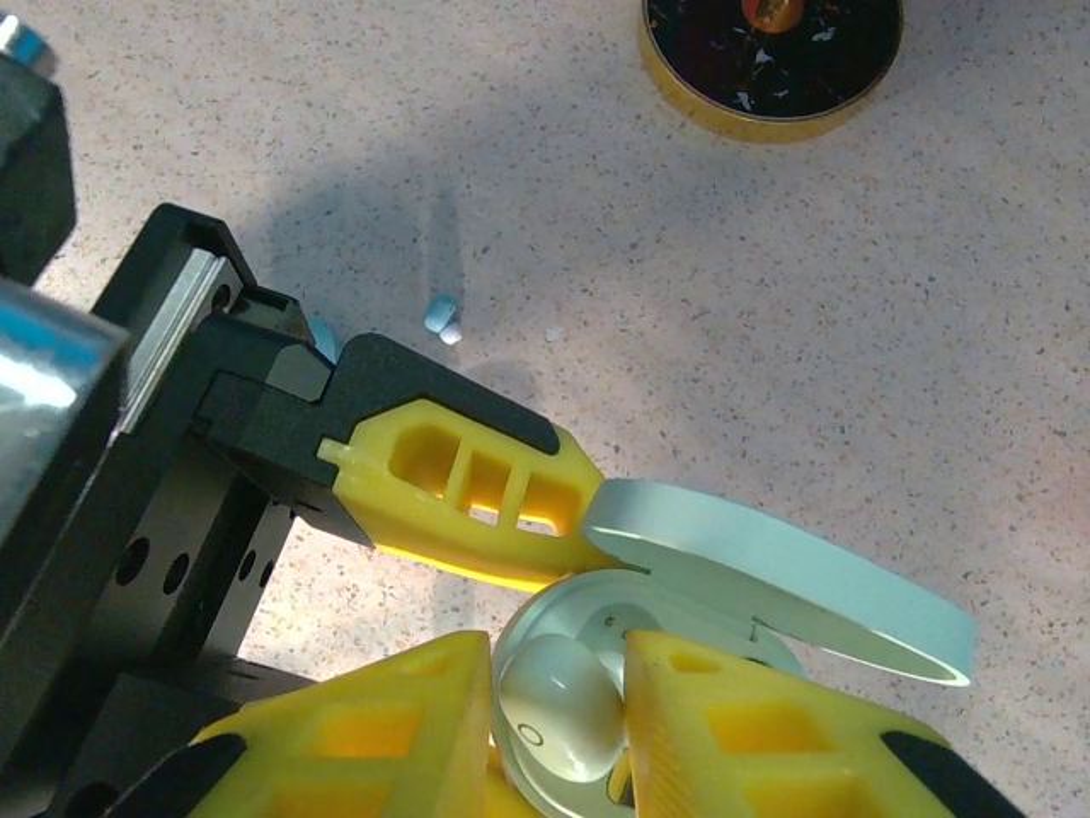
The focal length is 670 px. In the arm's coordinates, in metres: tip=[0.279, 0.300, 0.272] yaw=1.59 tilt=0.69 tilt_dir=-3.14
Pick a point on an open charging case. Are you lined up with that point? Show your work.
Open charging case: pixel (784, 588)
Going straight down, the gripper lands at: (557, 663)
Error right in the image ≈ 0.027 m
Error up in the image ≈ 0.010 m
Image right, in the arm's axes = (cos(yaw), sin(yaw)) = (cos(1.59), sin(1.59)) = (-0.019, 1.000)
Image up, in the arm's axes = (-sin(yaw), cos(yaw)) = (-1.000, -0.019)
Move = error right * image right + error up * image up = 0.027 * (-0.019, 1.000) + 0.010 * (-1.000, -0.019) = (-0.011, 0.027) m
Target = tip + move = (0.279, 0.300) + (-0.011, 0.027) = (0.268, 0.327) m
Length of the move = sqrt((-0.011)^2 + 0.027^2) = 0.029 m
Lined up (within 0.02 m)? 0.029 >= 0.02, so no
